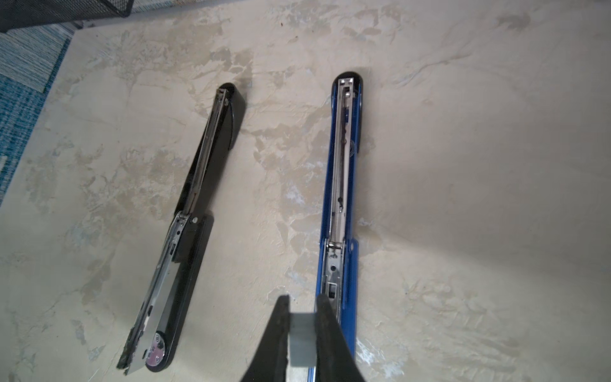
What's the camera depth reading for the blue stapler @ (342, 185)? Tell me briefly. It's roughly 0.186 m from the lens.
Need depth of point (475, 109) from the camera. Tell me briefly. I'd say 0.180 m.
In this picture, how far from the camera is point (411, 356)? Tell me briefly. 0.159 m, roughly.
Is it the case that point (199, 129) is closer to the camera than point (414, 193)? no
Which is nearest the camera out of point (347, 113) and point (225, 85)? Tell me briefly. I'd say point (347, 113).
What is the depth value of point (272, 265)? Tell me briefly. 0.206 m or so.
